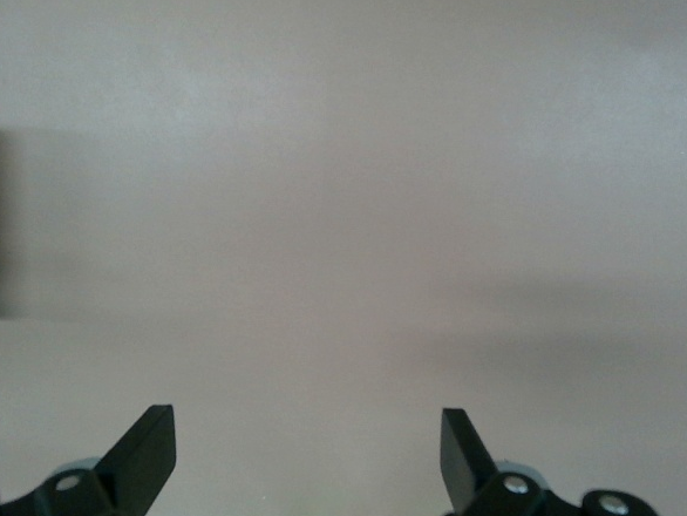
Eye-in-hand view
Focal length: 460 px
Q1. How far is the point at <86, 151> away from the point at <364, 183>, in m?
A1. about 0.349 m

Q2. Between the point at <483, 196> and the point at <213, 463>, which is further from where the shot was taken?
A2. the point at <213, 463>

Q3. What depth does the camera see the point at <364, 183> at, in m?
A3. about 0.553 m

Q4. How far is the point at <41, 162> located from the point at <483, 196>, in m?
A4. about 0.553 m

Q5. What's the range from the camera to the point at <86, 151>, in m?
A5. about 0.560 m

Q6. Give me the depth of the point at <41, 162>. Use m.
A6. about 0.565 m

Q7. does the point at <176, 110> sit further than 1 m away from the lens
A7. nope

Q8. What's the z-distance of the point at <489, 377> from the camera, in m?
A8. about 0.595 m

